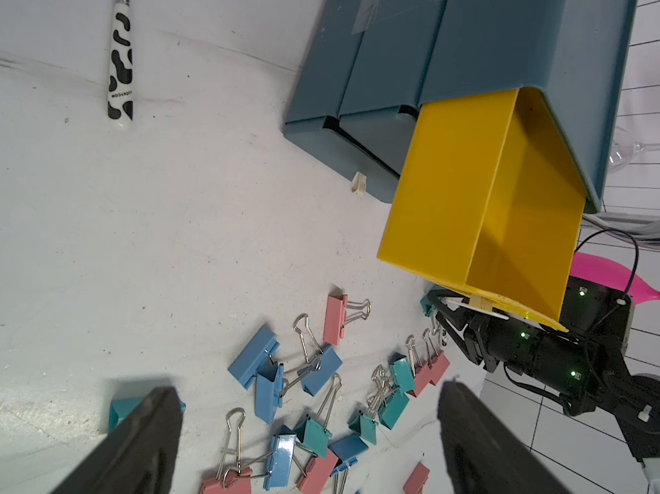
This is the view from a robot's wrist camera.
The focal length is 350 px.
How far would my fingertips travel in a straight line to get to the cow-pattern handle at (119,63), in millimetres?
239 millimetres in a straight line.

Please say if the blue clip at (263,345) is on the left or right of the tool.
Left, no doubt.

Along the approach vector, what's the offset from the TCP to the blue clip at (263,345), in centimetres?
17.8 centimetres in the pointing direction.

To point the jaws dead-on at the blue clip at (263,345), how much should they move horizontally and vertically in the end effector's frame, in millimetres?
Shift 34 millimetres left and 179 millimetres down.

